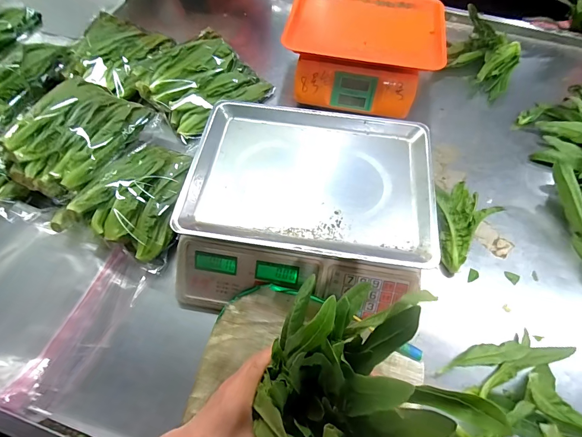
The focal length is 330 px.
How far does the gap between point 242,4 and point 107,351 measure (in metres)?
0.929

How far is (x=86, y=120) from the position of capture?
1.771 feet

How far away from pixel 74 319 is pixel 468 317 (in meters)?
0.572

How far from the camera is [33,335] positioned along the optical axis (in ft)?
1.491

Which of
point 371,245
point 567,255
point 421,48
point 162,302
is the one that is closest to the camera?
point 371,245

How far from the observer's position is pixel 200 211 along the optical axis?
0.442 metres

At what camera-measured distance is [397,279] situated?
0.434 meters

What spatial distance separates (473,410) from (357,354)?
0.099 m

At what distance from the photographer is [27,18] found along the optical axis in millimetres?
579

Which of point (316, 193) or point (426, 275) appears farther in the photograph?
point (426, 275)

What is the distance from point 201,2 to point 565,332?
1.218 m

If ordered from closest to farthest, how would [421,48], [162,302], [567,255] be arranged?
[162,302], [567,255], [421,48]

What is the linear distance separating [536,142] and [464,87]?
0.181 m

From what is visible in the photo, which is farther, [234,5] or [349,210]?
[234,5]

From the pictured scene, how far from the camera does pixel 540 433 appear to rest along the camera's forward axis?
41.5 cm

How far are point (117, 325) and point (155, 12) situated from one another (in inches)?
37.77

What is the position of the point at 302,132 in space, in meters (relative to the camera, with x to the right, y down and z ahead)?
(0.019, -0.135, 0.521)

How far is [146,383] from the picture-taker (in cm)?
43.2

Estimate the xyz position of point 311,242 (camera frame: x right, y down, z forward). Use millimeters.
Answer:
(26, 31, 427)

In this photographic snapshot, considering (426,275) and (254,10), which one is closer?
(426,275)

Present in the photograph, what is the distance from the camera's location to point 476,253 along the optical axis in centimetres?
53.9

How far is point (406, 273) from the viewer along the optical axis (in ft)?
1.419

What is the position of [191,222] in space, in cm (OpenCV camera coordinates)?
(-12.9, 0.5, 43.0)
